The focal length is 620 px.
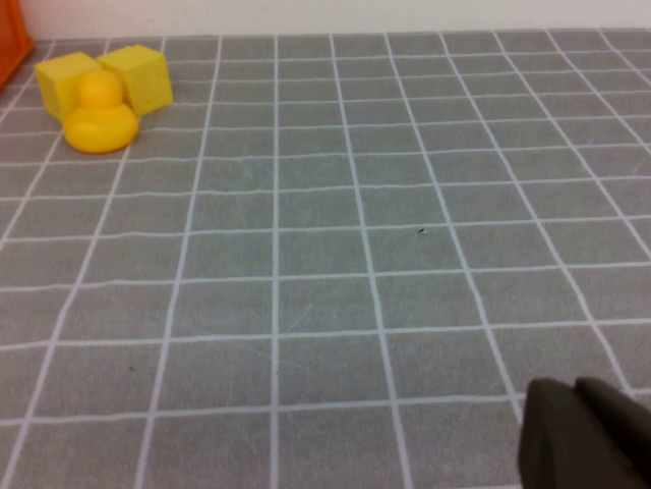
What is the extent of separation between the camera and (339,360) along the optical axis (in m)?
0.281

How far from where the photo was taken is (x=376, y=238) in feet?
1.145

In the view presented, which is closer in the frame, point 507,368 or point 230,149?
point 507,368

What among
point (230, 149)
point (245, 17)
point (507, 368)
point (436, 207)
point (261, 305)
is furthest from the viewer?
point (245, 17)

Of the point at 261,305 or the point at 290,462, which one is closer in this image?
the point at 290,462

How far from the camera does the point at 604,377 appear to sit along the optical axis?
0.277 m

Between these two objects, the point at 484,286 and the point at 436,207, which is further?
the point at 436,207

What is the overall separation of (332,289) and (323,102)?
0.688 feet

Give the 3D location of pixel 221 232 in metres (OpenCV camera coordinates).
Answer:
(-0.058, -0.014, 0.350)

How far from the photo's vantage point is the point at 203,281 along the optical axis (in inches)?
12.56

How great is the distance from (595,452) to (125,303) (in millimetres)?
258

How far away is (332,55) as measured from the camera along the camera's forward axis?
0.541m

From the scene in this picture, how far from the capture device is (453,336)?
11.56 inches

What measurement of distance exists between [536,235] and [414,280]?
0.275 ft

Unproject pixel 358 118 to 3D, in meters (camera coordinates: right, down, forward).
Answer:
(0.026, -0.103, 0.457)

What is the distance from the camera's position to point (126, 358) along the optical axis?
28.0 cm

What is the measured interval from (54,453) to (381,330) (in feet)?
0.489

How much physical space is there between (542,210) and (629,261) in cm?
5.7

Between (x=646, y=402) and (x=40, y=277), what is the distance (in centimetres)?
29.4

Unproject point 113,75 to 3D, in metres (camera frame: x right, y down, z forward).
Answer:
(-0.142, -0.123, 0.420)

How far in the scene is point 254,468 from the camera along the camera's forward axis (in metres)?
0.241

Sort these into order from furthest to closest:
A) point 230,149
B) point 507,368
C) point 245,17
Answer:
point 245,17 → point 230,149 → point 507,368

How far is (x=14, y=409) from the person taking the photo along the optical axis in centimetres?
25.8
